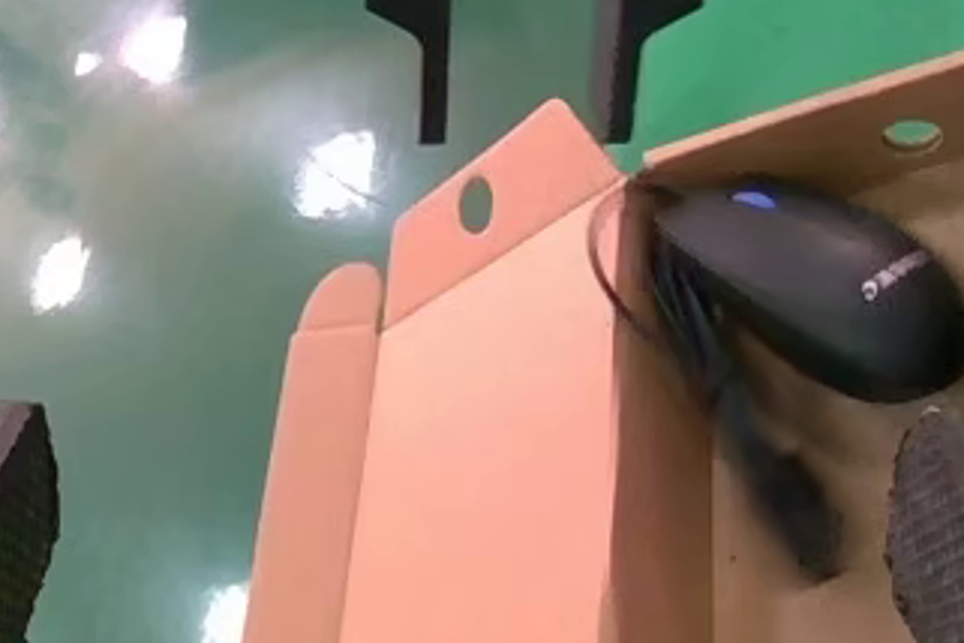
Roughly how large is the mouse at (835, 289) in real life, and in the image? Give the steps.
Physical size ≈ 11.1 cm
Endpoints: (686, 190), (961, 373)
Apparent size = √((961 - 686)² + (373 - 190)²) = 330 px
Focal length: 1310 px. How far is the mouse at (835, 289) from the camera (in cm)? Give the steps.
Depth = focal length × physical size / apparent size = 1310 × 11.1 / 330 = 44.1 cm
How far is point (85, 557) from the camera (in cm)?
69.2
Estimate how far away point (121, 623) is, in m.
0.644
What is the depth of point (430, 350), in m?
0.545
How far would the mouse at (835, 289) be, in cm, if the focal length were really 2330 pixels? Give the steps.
Depth = focal length × physical size / apparent size = 2330 × 11.1 / 330 = 78.4 cm
